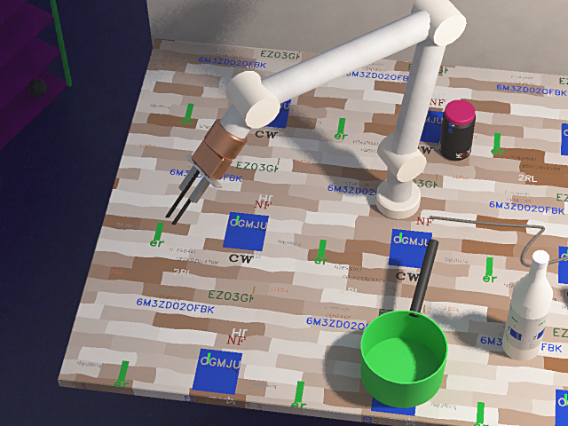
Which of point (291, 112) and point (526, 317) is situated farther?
point (291, 112)

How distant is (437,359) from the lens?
271.1 cm

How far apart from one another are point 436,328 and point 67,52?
212.2 centimetres

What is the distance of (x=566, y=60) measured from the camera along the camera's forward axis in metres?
3.162

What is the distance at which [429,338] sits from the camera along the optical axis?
270.5cm

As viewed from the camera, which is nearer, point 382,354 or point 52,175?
point 382,354

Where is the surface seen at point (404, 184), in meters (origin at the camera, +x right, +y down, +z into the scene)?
(0.256, -0.062, 2.874)

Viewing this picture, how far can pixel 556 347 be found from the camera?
8.956 ft

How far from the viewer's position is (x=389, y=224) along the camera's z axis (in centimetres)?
293.2

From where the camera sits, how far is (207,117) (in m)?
3.134

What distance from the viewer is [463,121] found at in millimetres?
2936

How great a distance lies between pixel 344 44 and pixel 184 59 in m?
0.813

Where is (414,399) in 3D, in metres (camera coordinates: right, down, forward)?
(0.253, 0.364, 2.626)

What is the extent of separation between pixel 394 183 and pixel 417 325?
0.340 m

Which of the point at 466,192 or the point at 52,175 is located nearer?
the point at 466,192

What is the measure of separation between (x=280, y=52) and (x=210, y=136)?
802 millimetres

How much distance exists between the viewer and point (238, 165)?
304.2 cm
